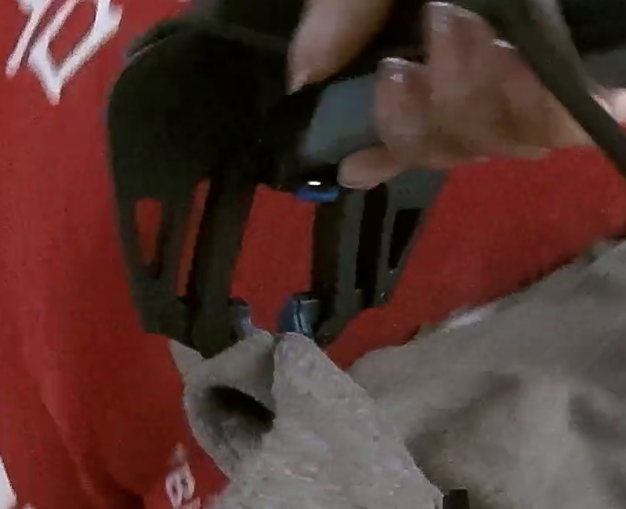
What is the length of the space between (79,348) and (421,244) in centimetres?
24.5

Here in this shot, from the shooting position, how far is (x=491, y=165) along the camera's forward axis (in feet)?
0.905

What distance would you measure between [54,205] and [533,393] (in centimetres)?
32.3

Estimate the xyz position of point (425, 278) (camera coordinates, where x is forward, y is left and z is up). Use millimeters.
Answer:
(305, -72, -15)

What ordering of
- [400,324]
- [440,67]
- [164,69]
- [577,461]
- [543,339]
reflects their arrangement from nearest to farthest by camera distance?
1. [440,67]
2. [164,69]
3. [577,461]
4. [543,339]
5. [400,324]

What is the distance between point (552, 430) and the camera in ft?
0.620

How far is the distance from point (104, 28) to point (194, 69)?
226 mm

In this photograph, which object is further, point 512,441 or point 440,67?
point 512,441

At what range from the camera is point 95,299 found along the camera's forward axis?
0.307 metres

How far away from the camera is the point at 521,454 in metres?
0.185

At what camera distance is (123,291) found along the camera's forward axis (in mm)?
304

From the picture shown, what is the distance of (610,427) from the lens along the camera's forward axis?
6.85 inches

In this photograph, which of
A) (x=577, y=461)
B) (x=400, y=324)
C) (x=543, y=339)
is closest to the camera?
(x=577, y=461)

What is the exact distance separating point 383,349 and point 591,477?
0.555 feet

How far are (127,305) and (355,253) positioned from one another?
18.9cm

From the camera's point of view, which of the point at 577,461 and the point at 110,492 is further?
the point at 110,492

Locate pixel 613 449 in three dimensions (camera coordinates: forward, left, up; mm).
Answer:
(163, -126, -79)

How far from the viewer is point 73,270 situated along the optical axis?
307 mm

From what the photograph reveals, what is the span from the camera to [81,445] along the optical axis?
0.340 m

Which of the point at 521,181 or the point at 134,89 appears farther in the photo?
the point at 521,181

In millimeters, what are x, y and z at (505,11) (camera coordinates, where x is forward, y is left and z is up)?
(74, -30, 45)

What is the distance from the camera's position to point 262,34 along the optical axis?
0.382 ft

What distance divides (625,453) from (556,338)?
9.0 centimetres
